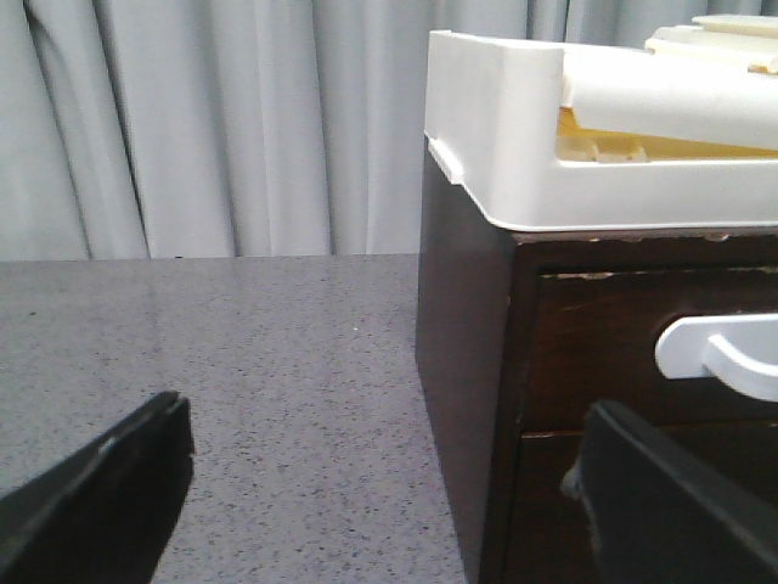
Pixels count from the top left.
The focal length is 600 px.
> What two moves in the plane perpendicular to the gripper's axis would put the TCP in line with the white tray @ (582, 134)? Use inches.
right: 3.2 inches, up: 1.5 inches
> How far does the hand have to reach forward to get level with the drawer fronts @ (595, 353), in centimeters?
~13.4 centimeters
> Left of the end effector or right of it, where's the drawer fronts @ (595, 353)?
right
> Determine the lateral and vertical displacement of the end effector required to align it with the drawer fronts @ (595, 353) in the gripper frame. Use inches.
right: 3.6 inches, down: 2.2 inches
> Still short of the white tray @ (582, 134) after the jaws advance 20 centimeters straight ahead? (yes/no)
no
